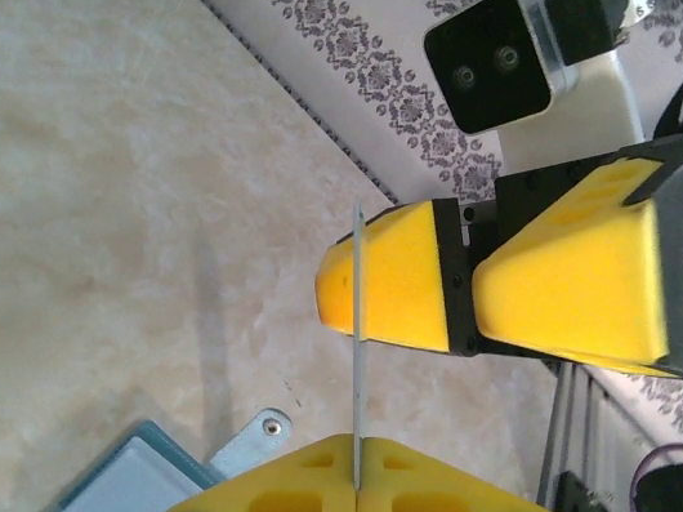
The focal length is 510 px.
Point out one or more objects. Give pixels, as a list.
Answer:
- card [358, 339]

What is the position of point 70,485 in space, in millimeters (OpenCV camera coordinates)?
(-128, 108, 235)

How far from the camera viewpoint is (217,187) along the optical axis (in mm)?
439

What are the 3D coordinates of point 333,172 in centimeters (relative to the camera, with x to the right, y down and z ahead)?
(-0.9, -9.4, 58.0)

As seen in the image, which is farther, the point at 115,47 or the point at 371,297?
the point at 115,47

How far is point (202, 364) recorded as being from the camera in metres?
0.320

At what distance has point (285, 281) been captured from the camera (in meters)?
0.417

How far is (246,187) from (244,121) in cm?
10.2

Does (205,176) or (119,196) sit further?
(205,176)

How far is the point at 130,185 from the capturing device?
38.0 centimetres

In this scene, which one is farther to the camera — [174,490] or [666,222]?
[174,490]

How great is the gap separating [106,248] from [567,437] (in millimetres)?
484

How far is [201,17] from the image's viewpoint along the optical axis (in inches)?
24.42

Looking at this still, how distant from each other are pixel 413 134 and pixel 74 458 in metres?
0.537

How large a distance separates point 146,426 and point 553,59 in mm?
254

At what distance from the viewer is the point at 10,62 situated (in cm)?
38.4

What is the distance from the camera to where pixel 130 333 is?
0.998ft

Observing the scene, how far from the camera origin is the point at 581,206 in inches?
4.57
